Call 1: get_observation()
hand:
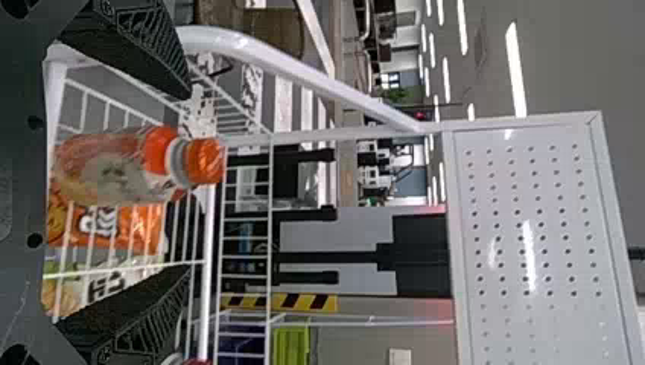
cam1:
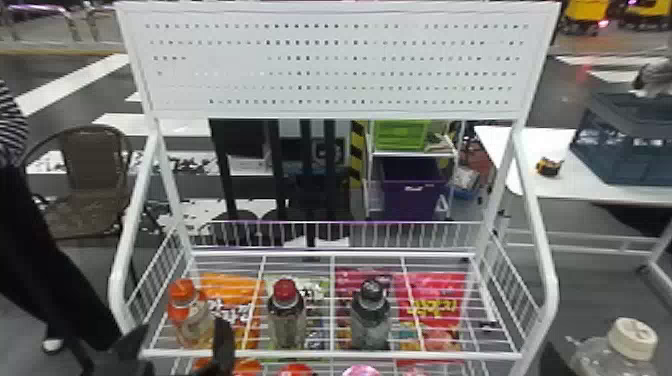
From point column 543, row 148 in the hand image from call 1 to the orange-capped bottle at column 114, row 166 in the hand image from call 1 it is 47 cm.
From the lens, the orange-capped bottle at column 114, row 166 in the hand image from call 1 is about 25 cm away.
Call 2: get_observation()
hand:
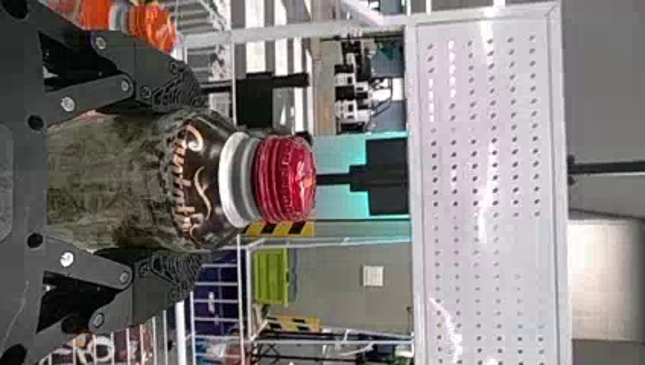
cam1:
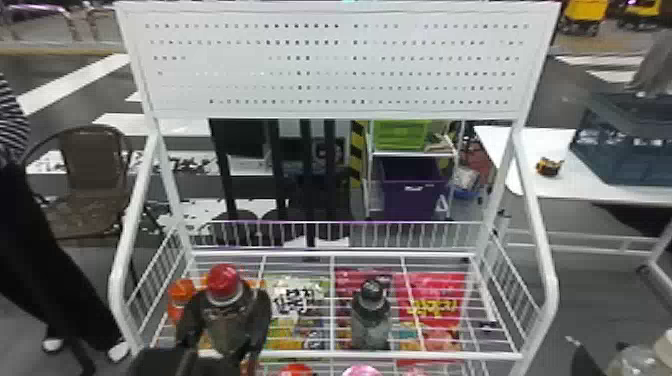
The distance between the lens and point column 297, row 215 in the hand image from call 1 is 168 cm.
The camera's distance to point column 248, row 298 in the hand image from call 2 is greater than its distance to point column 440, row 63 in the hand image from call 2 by 132 cm.
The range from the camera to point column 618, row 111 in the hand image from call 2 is 209 cm.
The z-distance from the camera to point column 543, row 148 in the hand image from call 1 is 41 cm.
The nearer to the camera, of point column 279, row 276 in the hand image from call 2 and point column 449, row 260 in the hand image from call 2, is point column 449, row 260 in the hand image from call 2.
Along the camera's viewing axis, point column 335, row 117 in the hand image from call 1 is 639 cm out.
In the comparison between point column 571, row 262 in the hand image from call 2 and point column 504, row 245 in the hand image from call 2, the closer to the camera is point column 504, row 245 in the hand image from call 2.
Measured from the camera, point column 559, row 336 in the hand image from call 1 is 37 cm away.
